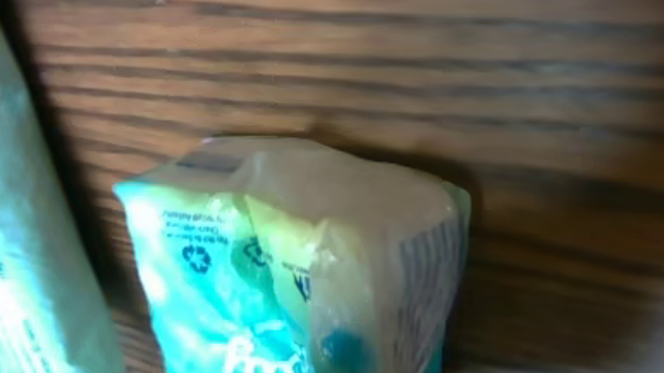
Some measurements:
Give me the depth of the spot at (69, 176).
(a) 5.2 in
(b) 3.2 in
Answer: (a) 5.2 in
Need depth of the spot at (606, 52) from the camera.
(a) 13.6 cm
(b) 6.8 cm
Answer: (b) 6.8 cm
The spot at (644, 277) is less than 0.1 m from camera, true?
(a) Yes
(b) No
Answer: (a) Yes
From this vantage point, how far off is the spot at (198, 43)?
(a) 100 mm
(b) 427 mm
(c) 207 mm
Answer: (a) 100 mm
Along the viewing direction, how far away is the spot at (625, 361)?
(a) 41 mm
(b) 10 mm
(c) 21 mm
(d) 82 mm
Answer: (d) 82 mm
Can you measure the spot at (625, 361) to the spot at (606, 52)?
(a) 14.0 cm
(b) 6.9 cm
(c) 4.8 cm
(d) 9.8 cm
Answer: (c) 4.8 cm
